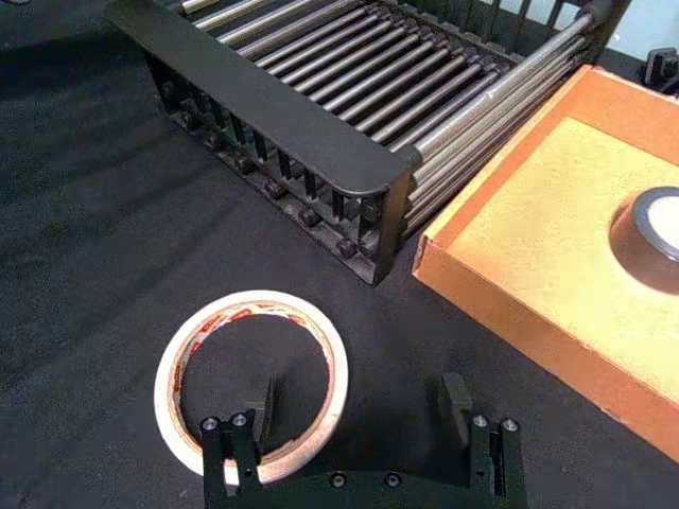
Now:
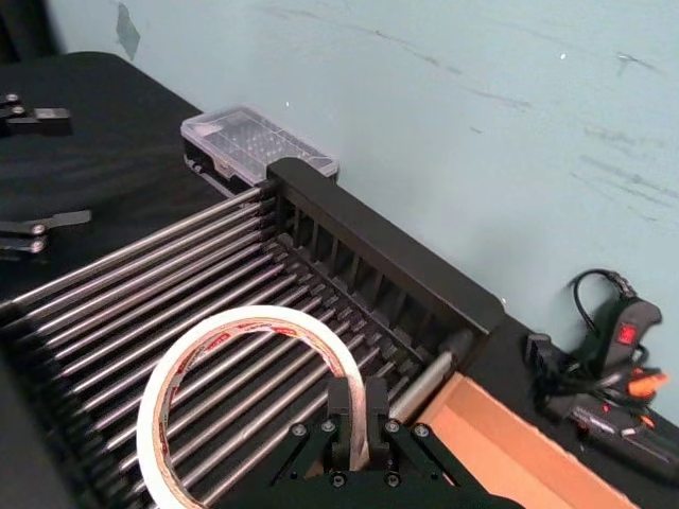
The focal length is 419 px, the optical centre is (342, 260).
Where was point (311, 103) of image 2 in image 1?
out of view
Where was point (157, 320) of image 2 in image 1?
[285, 63]
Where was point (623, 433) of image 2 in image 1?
out of view
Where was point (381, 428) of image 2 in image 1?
on the gripper
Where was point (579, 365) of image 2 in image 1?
out of view
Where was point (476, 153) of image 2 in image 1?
out of view
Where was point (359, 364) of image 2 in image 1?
[480, 84]
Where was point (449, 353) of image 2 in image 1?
[588, 15]
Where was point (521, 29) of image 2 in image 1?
out of view
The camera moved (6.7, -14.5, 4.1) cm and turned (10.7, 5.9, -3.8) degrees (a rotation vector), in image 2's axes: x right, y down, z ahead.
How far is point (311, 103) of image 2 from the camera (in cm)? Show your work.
Same point in image 1: out of view, so can't triangulate
Estimated depth: about 42.8 cm
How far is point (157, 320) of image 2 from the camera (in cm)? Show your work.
Same point in image 1: (285, 63)
Lens distortion: small
Corrected for the turn = (285, 63) rotated by (-10.7, -5.9, 3.8) degrees = (256, 145)
Parallax in y = 145 - 320 = -175 px
Pixels from centre = 145 - 260 = -115 px
Depth = (focal length * move down - pixels from centre * move ahead) / parallax = (419 * (-14.5) - (-115) * 4.1) / (-175) = (-6075.5 - (-471.5)) / (-175) = -5604 / (-175) = 32.0 cm
